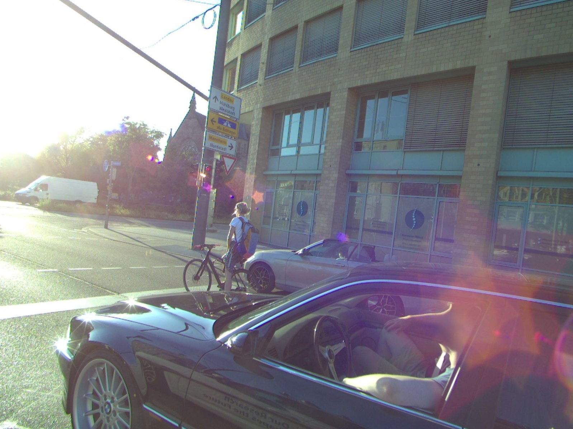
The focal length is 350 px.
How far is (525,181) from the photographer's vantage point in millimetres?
10958

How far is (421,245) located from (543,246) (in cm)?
352

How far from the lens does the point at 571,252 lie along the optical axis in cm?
1021

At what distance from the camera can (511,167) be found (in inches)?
441

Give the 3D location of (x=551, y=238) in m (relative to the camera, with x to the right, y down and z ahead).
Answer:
(7.83, 0.69, 10.51)

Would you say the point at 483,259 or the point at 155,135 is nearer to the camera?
the point at 483,259

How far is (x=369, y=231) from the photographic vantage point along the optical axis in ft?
46.1

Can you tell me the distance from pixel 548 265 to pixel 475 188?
296 centimetres

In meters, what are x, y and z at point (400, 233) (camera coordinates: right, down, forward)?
(4.23, 0.70, 13.21)

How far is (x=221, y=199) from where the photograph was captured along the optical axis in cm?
7659

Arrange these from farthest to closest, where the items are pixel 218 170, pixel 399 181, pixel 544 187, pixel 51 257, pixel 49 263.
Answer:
pixel 218 170 > pixel 399 181 > pixel 544 187 > pixel 51 257 > pixel 49 263

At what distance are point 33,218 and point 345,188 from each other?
1613cm

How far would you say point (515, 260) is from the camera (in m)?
11.0

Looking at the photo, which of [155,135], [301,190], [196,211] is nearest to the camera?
[301,190]

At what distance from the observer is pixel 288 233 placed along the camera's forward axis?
1712cm

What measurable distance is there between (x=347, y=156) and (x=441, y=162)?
371 centimetres

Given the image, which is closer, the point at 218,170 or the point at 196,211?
the point at 218,170

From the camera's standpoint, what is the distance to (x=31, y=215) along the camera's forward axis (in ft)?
65.9

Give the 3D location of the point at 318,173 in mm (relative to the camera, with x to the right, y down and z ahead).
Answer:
(1431, -1724, 15714)

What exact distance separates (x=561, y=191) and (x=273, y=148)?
1225 centimetres

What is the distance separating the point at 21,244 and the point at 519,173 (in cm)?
1453

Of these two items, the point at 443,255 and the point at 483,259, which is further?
the point at 443,255

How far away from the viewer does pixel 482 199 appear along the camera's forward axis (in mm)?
10903
